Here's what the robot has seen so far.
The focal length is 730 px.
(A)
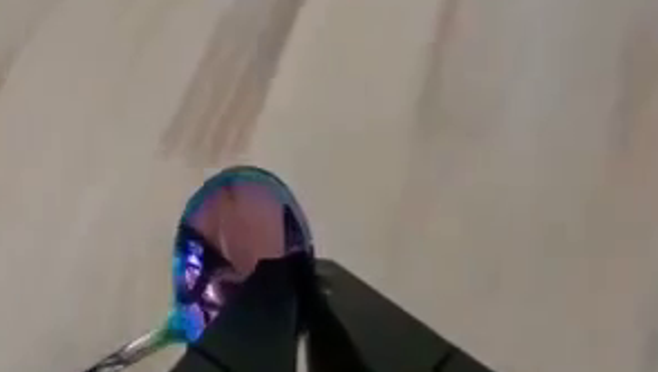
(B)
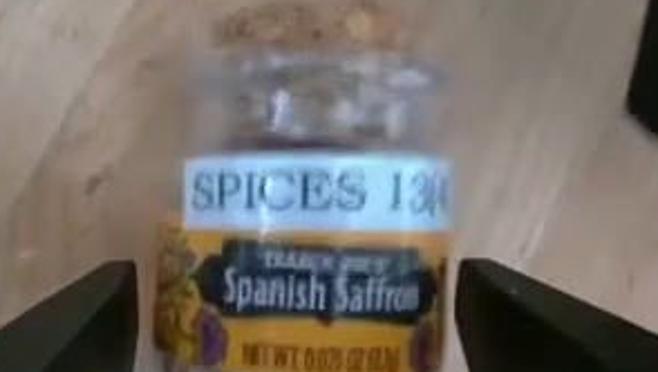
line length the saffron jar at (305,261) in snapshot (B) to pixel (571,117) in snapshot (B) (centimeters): 9.3
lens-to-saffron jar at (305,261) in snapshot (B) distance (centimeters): 8.9
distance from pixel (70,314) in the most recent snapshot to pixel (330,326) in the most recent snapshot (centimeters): 3.1
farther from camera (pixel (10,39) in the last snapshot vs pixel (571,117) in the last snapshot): pixel (571,117) in the last snapshot
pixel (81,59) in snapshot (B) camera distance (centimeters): 11.3
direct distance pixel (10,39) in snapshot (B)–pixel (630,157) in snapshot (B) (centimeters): 13.1
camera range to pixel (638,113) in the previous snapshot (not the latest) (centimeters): 20.2
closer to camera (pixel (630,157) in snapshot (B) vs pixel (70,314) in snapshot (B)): pixel (70,314) in snapshot (B)
